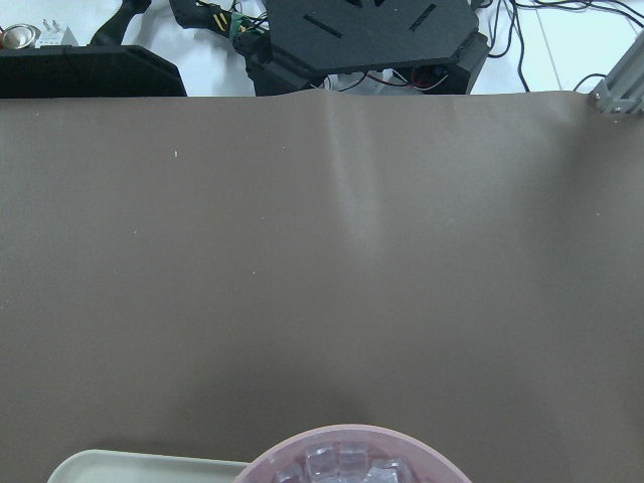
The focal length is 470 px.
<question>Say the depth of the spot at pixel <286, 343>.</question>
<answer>It's roughly 16.6 inches from the lens.</answer>
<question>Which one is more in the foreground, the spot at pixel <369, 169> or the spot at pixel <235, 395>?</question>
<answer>It looks like the spot at pixel <235, 395> is nearer.</answer>
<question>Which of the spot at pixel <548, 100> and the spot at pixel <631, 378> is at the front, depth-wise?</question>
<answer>It looks like the spot at pixel <631, 378> is nearer.</answer>
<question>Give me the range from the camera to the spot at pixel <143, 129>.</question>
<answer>19.8 inches, roughly.</answer>
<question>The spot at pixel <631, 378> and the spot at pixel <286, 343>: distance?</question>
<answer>My estimate is 12.3 inches.</answer>
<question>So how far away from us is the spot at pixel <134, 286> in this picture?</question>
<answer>17.2 inches, roughly.</answer>
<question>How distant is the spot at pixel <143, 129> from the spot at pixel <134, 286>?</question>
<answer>Straight line: 6.9 inches.</answer>
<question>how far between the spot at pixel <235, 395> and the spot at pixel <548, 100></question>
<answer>My estimate is 18.2 inches.</answer>
